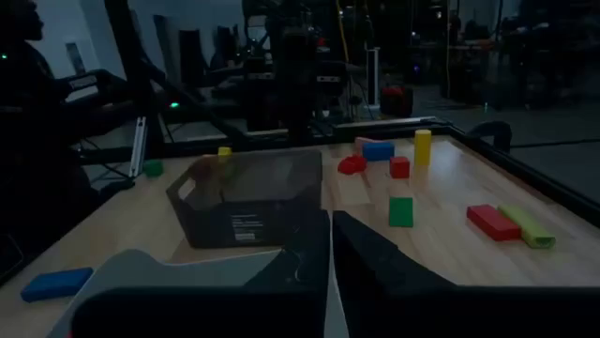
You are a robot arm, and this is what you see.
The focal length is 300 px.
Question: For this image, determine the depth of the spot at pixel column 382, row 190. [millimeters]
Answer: about 503 mm

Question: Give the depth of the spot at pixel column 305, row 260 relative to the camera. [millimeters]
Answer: about 68 mm

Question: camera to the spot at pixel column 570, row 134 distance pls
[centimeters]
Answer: about 298.4 cm

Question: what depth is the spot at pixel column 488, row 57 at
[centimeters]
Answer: about 407.8 cm

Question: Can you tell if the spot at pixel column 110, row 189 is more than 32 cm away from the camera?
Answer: yes

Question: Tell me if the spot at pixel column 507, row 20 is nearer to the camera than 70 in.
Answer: no

